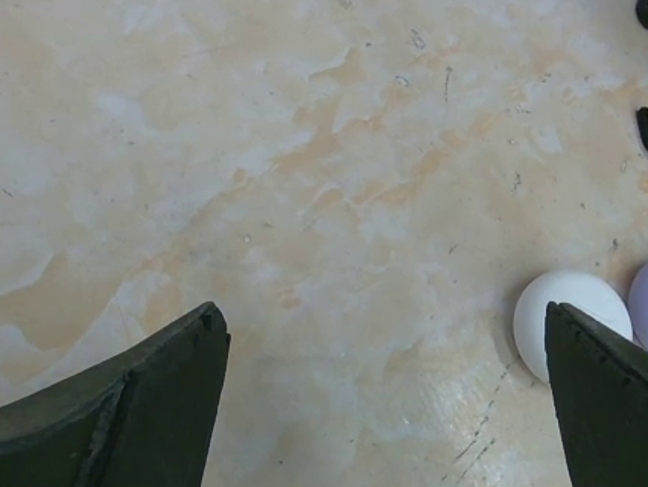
the spot at pixel 133,364 depth from viewpoint = 10.6 cm
depth reading for the spot at pixel 12,443 = 7.2 cm
the spot at pixel 25,350/the spot at pixel 627,82 farther from lens = the spot at pixel 627,82
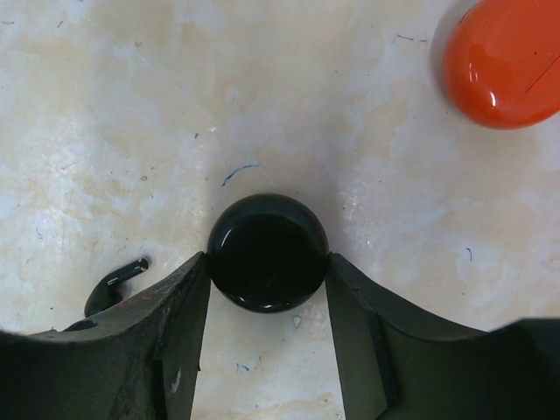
the spot at pixel 148,213 depth from viewpoint = 14.7 cm
depth reading for the spot at pixel 486,212 = 14.8 cm
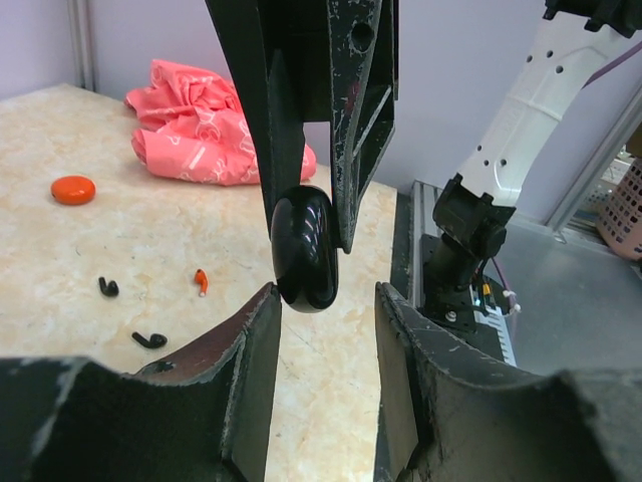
the spot at pixel 37,224 depth from viewpoint = 45.2 cm
depth reading for the spot at pixel 121,284 = 41.5 cm
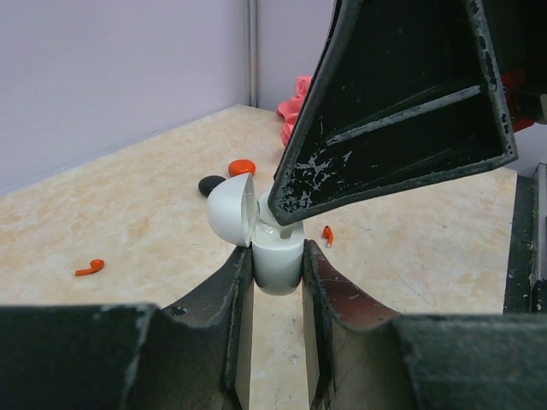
the spot at pixel 304,351 depth from viewpoint = 32.2 cm
depth reading for the spot at pixel 299,246 = 12.4 cm
